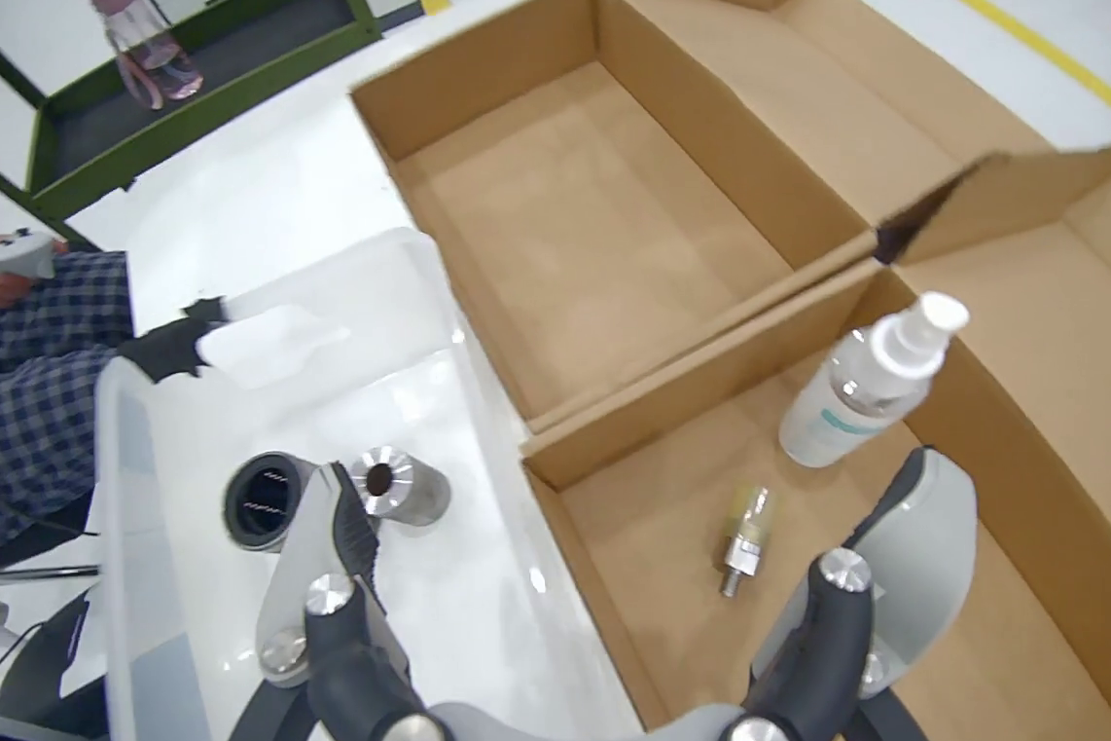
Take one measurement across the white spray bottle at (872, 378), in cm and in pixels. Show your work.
Physical span ≈ 4.0 cm
Opposite edges: (837, 342), (908, 414)
Span in pixels = √((908 - 837)² + (414 - 342)²) = 101 px
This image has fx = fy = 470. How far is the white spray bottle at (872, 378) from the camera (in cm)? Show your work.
Depth = focal length × physical span / span in pixels = 470 × 4.0 / 101 = 18.6 cm
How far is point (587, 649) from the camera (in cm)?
25.8
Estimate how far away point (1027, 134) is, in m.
0.33
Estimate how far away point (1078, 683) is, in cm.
21.6
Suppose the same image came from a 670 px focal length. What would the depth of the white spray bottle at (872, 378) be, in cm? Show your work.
Depth = focal length × physical span / span in pixels = 670 × 4.0 / 101 = 26.5 cm
